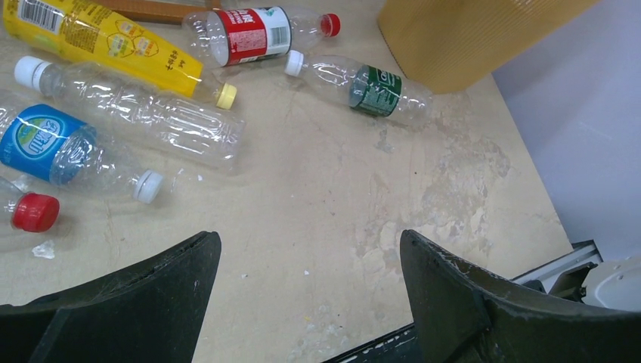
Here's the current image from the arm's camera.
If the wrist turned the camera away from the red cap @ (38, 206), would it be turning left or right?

right

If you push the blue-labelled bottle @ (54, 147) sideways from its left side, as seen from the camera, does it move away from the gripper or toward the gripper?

toward the gripper

